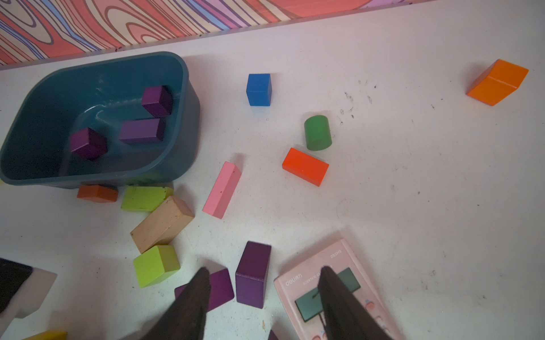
[INFO] far object the surface at (248,144) vs the pink bar at pixel (222,189): The surface at (248,144).
[INFO] viewer distance to the upright purple bar at pixel (253,274): 188mm.
[INFO] the storage bin at pixel (183,141) range from camera: 228mm.
